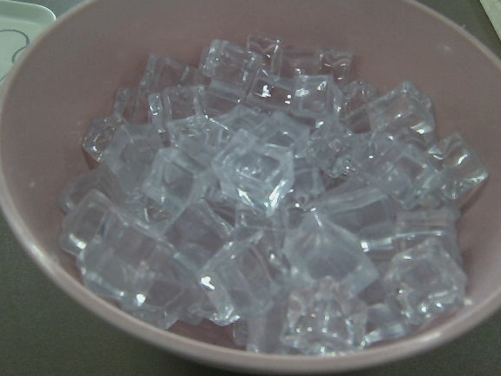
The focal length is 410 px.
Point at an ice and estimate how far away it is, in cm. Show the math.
Position in the image: (434, 273)
Edge pixels: (405, 250), (446, 312)
Apparent size = sqrt((446 - 405)**2 + (312 - 250)**2) = 74 px
Physical size ~ 2.6 cm
Depth = focal length * physical size / apparent size = 410 * 2.6 / 74 = 14.4 cm
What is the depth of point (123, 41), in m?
0.205
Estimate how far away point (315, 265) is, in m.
0.146
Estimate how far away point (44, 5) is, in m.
0.357
